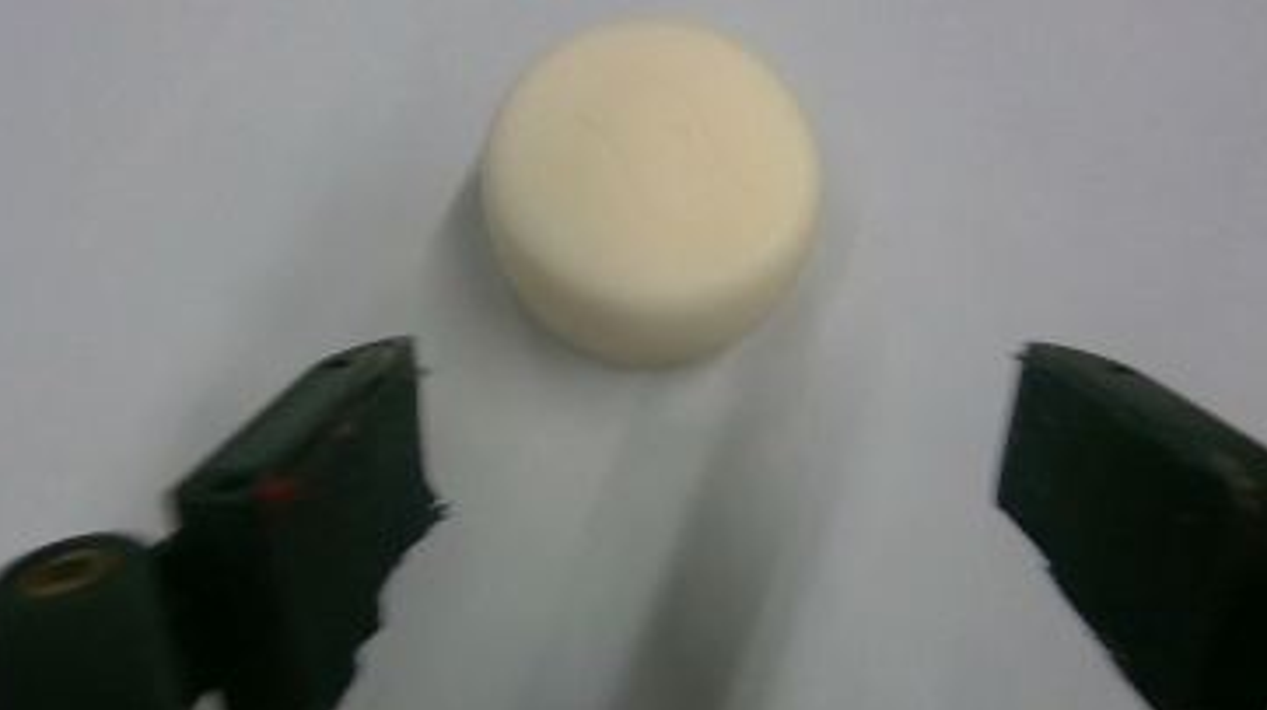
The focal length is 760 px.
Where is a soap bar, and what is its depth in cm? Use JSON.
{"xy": [652, 187], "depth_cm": 13.5}
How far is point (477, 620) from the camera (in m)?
0.15
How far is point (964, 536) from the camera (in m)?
0.16
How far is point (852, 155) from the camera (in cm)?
18.2
